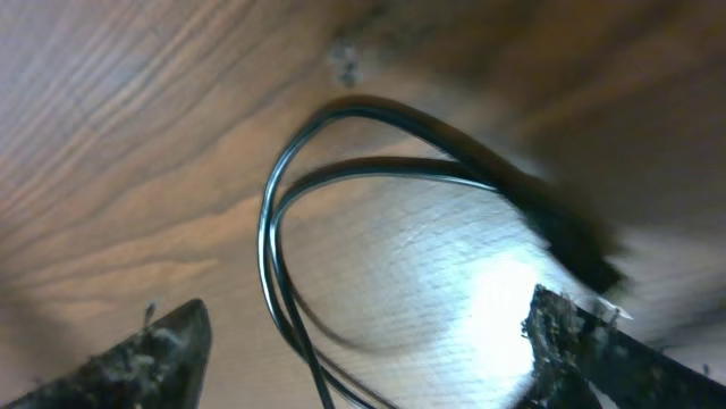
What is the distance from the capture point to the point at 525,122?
0.349 ft

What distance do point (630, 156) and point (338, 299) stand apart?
0.115 metres

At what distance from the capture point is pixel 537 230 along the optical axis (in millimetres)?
116

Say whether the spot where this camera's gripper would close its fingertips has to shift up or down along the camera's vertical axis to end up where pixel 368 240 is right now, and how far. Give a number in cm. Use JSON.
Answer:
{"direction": "up", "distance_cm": 2.1}

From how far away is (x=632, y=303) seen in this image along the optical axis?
4.41 inches

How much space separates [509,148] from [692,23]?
0.158 ft

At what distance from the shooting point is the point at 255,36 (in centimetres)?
13.0

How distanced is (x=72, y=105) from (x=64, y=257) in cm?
11.1

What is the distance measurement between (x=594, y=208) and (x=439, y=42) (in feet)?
0.218

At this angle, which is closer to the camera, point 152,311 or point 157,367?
point 157,367

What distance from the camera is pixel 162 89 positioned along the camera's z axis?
0.507 feet

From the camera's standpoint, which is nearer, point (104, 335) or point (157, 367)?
point (157, 367)

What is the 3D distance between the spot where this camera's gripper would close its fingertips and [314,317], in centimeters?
7.7

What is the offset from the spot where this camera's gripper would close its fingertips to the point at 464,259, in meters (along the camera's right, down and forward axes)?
(0.037, -0.015, 0.034)

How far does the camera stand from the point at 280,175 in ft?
0.480

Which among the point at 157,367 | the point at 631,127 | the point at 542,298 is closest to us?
the point at 157,367

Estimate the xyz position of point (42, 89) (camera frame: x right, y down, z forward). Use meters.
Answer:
(-0.161, -0.058, 0.185)

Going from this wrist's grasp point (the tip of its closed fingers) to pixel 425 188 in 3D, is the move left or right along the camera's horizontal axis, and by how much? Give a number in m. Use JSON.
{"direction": "right", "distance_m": 0.023}

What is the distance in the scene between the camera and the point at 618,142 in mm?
99

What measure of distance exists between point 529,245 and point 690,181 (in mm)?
44

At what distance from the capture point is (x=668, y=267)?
0.105 metres

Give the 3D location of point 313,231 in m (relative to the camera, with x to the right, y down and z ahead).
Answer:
(-0.019, 0.011, 0.150)

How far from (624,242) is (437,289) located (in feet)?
0.200

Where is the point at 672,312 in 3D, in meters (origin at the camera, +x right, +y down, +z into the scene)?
(0.093, 0.033, 0.109)

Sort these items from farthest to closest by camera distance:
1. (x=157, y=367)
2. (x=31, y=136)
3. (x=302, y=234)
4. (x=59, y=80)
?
(x=31, y=136), (x=59, y=80), (x=302, y=234), (x=157, y=367)

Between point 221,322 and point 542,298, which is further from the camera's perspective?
point 221,322

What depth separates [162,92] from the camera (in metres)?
0.155
